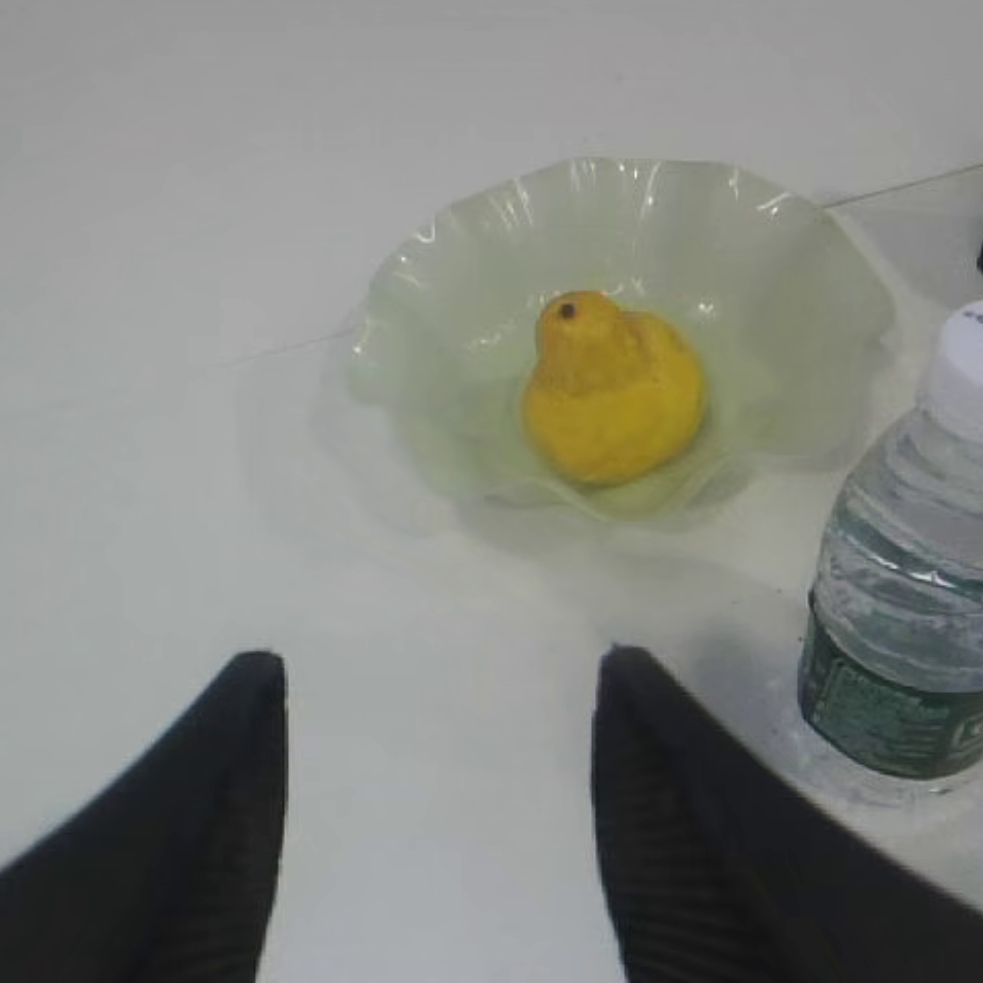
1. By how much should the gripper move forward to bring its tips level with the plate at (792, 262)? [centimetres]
The forward offset of the plate at (792, 262) from the gripper's fingertips along the tool axis is 34.9 cm.
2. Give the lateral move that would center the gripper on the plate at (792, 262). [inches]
Relative to the jaws, the side-to-side position of the plate at (792, 262) is 6.3 in right.
